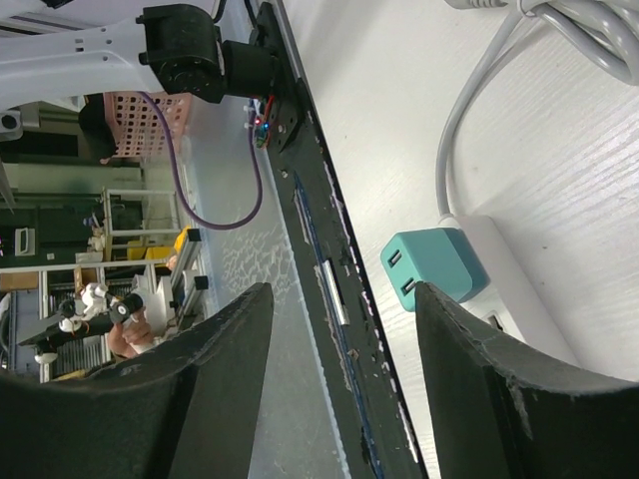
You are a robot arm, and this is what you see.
The fingertips would draw level with the white power strip seen at <513, 300> after a forward move of four centimetres.
The sideways correction needed to align the end effector with the white power strip seen at <513, 300> is nine centimetres to the right.
Measured left/right from the fingertips, the teal plug seen at <429, 263> sits five centimetres to the right.
